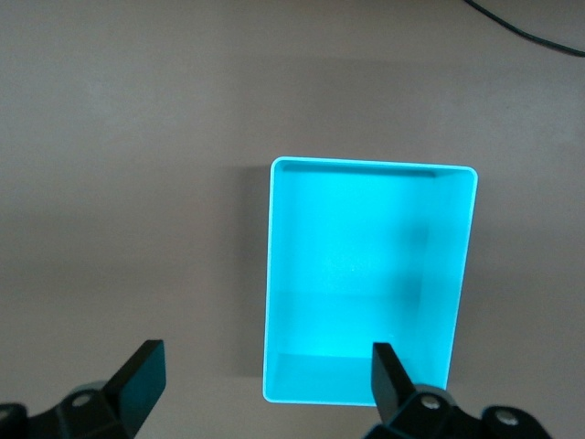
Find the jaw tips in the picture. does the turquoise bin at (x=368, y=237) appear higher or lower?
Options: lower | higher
higher
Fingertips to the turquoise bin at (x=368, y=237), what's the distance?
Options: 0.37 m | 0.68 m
0.37 m
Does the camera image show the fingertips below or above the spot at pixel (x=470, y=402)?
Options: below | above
above
